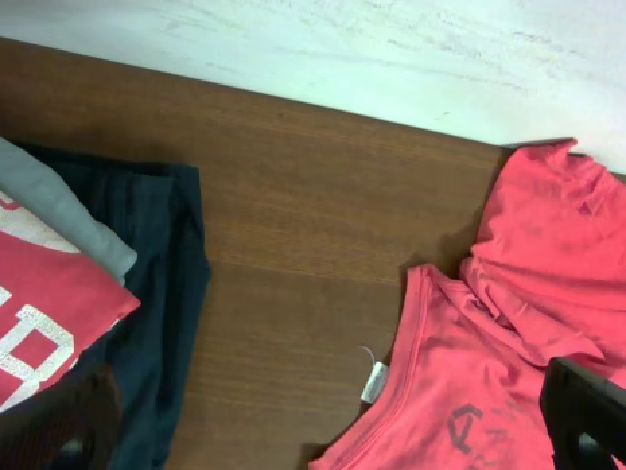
Which side should I shove the dark navy garment located at (139, 198) from, left or right, so it slides out of the frame across the more distant side edge?

left

Turning the camera which way, left or right, would succeed in moving the thin grey garment located at (16, 173) toward the centre of the frame?

left

